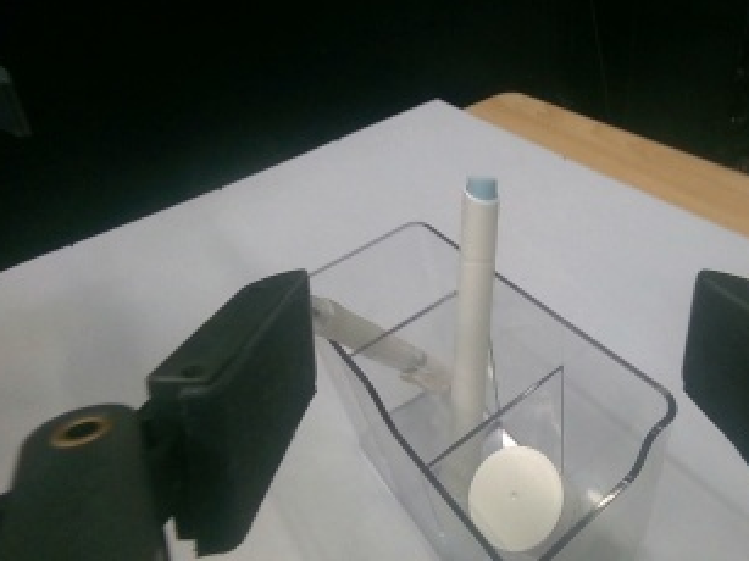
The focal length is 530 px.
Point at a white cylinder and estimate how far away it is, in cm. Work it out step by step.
Pixel: (516, 493)
Opposite edges: (481, 532), (550, 463)
Size in pixels = sqrt((550 - 481)**2 + (532 - 463)**2) = 98 px
Actual size ~ 2.6 cm
Distance from the camera = focal length * actual size / size in pixels = 530 * 2.6 / 98 = 14.1 cm
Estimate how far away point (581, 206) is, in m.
0.40
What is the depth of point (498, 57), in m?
1.22
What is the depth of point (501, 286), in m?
0.19
